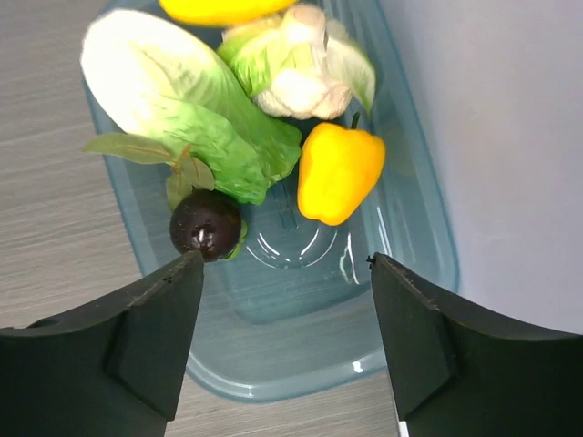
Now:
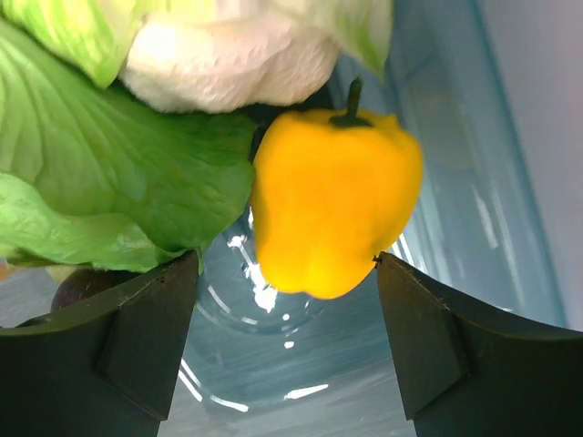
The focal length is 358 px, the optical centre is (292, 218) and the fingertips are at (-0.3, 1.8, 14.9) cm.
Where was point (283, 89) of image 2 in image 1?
[326, 110]
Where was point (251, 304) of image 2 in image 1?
[278, 246]
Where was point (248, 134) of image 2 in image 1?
[301, 134]
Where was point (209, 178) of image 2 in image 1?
[282, 149]
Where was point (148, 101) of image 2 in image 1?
[265, 107]
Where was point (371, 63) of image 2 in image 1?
[365, 105]
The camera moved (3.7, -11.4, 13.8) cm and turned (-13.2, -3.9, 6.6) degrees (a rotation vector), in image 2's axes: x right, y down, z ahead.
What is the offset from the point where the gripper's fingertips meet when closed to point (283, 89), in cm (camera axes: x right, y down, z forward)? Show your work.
Match in image 1: (326, 110)
Lens distortion: small
Corrected for the turn = (326, 110) rotated by (13.2, 3.9, -6.6) degrees = (337, 5)
Parallax in y = 5 − 89 = -84 px
Pixels from centre = 5 − 218 = -213 px
Depth = (focal length × move down − pixels from centre × move ahead) / parallax = (358 × (-11.4) − (-213) × 13.8) / (-84) = (-4081.2 − (-2939.4)) / (-84) = -1141.8 / (-84) = 13.6 cm
Right of the camera = (x − centre x) × depth / focal length = (283 − 292) × 13.6 / 358 = -0.3 cm
Down from the camera = (y − centre y) × depth / focal length = (89 − 218) × 13.6 / 358 = -4.9 cm
From the fingertips = (right, down, depth) − fingertips = (-0.3, -4.9, 13.6) − (-0.3, 1.8, 14.9) = (0.0, -6.7, -1.3) cm
Between the fingers? no
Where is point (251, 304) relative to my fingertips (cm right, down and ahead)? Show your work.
Match in image 1: (278, 246)
Lens distortion: small
Corrected for the turn = (278, 246) rotated by (13.2, 3.9, -6.6) degrees = (301, 163)
Parallax in y = 163 − 304 = -141 px
Pixels from centre = 163 − 218 = -55 px
Depth = (focal length × move down − pixels from centre × move ahead) / parallax = (358 × (-11.4) − (-55) × 13.8) / (-141) = (-4081.2 − (-759)) / (-141) = -3322.2 / (-141) = 23.6 cm
Right of the camera = (x − centre x) × depth / focal length = (251 − 292) × 23.6 / 358 = -2.7 cm
Down from the camera = (y − centre y) × depth / focal length = (304 − 218) × 23.6 / 358 = 5.7 cm
From the fingertips = (right, down, depth) − fingertips = (-2.7, 5.7, 23.6) − (-0.3, 1.8, 14.9) = (-2.4, 3.9, 8.7) cm
Between the fingers? no
